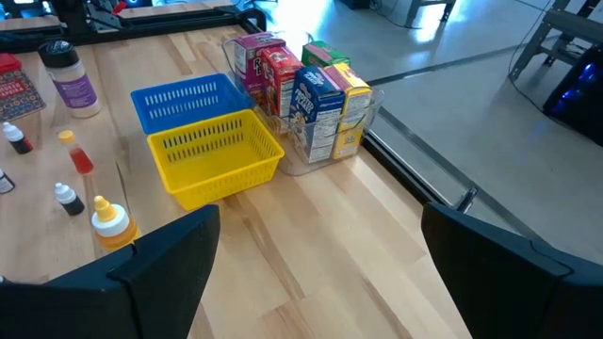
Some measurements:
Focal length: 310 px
Question: What advance is still needed to bring the fingertips level with the yellow tray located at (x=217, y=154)? (in cm)
Answer: approximately 34.9 centimeters

Question: Which side of the fingers is the yellow tray on, and how far over? (in cm)
Answer: 13.6 centimeters to the left

